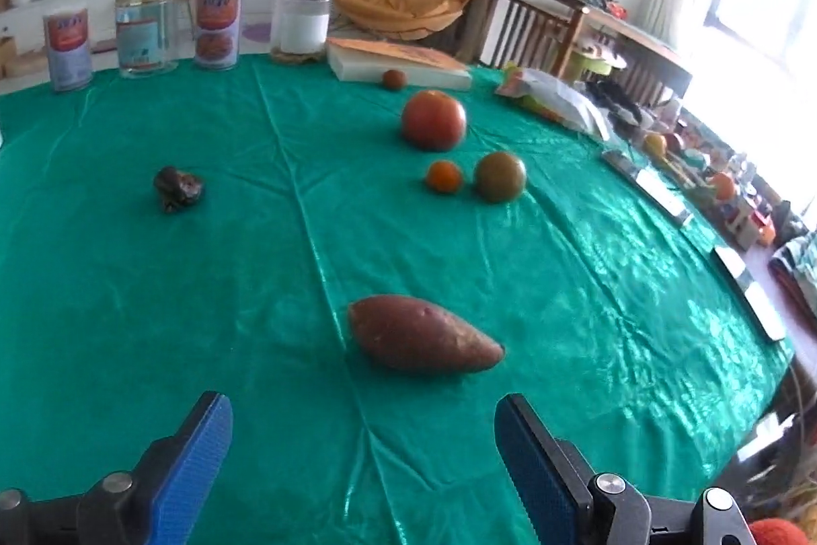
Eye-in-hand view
Q: I'm trying to figure out which is smaller in real life, the green-red tomato located at [501, 176] or the dark lumpy fruit located at [178, 186]. Which is it?
A: The dark lumpy fruit.
Q: Compared with the dark lumpy fruit located at [178, 186], is the sweet potato on the right or the left in the picture?
A: Right.
Q: in this photo, which way does the tiny red fruit located at [395, 79] have to slide to end up at the dark lumpy fruit located at [178, 186]: right or left?
A: Left.
Q: Which way across the photo must the dark lumpy fruit located at [178, 186] be dragged so that it reaches the green-red tomato located at [501, 176]? Answer right or left.
A: Right.
